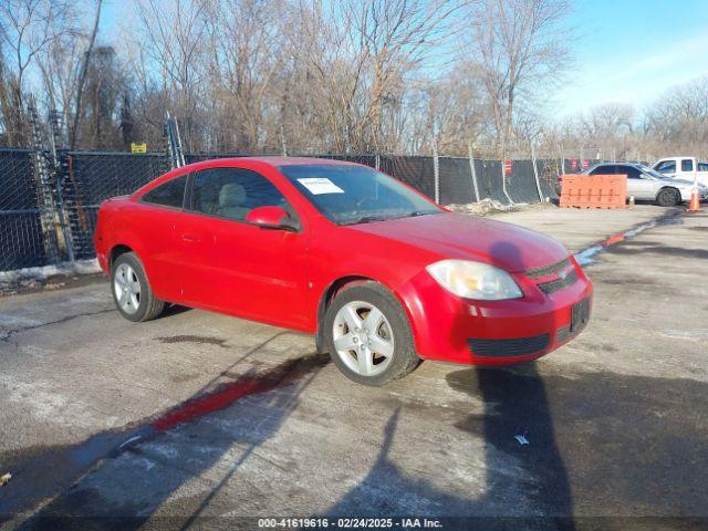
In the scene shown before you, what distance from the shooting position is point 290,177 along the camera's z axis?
14.1 ft

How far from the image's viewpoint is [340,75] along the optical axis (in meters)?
15.4

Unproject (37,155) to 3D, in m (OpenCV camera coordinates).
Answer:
(-4.52, -1.57, 8.00)

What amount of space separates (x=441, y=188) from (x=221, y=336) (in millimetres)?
12568

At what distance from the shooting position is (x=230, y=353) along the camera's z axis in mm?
4395

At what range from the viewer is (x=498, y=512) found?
7.71 feet

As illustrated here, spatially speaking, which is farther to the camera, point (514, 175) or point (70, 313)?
point (514, 175)

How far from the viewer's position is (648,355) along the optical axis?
4246 millimetres

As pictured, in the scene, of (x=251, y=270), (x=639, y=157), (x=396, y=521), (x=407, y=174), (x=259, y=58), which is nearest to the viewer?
(x=396, y=521)

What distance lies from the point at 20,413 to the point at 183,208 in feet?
6.96

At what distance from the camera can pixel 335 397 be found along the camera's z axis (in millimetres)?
3545

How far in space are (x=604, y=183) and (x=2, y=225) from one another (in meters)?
17.6

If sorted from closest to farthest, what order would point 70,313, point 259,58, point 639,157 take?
1. point 70,313
2. point 259,58
3. point 639,157

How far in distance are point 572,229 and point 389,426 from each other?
10775 millimetres

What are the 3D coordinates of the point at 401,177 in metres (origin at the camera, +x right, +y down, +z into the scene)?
(1.23, -2.31, 14.73)

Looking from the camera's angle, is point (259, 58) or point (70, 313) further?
point (259, 58)

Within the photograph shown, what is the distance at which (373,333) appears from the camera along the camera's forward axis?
3.59 meters

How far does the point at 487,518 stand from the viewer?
231cm

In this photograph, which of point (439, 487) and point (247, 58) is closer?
point (439, 487)

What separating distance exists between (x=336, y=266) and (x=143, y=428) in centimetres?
152

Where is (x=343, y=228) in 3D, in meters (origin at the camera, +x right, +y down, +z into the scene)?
(-0.07, -0.25, 3.84)

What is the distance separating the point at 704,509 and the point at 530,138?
2210cm

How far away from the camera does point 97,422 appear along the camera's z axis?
128 inches
